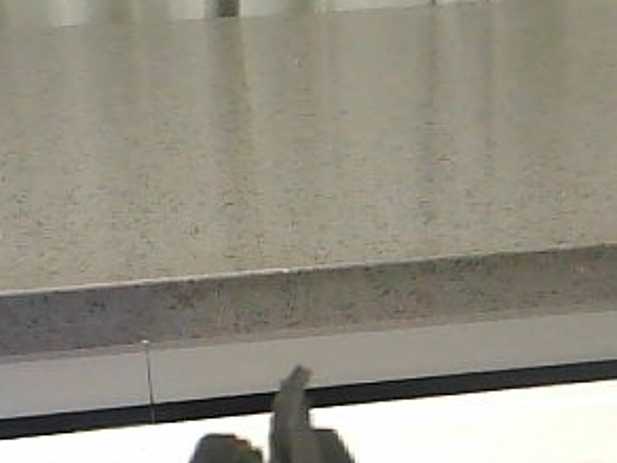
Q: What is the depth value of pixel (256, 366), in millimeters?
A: 599 mm
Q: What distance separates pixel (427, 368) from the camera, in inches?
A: 24.4 in
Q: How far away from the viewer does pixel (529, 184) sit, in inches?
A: 26.3 in
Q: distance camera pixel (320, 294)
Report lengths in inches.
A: 22.9 in
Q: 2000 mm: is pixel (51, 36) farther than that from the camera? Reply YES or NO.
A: NO
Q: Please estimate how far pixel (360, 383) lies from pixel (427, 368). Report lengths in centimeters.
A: 4.1 cm
